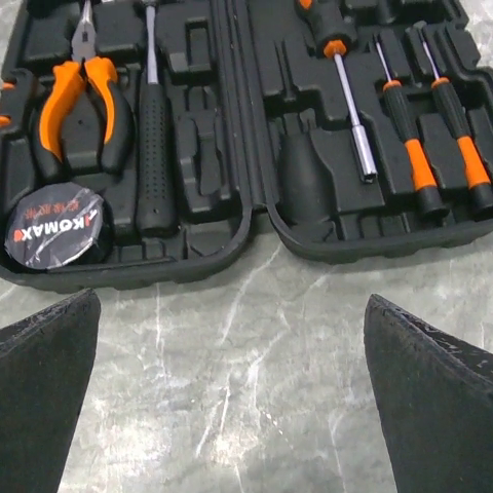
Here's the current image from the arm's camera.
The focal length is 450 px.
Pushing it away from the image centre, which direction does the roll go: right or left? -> left
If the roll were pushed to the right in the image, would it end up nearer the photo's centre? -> yes
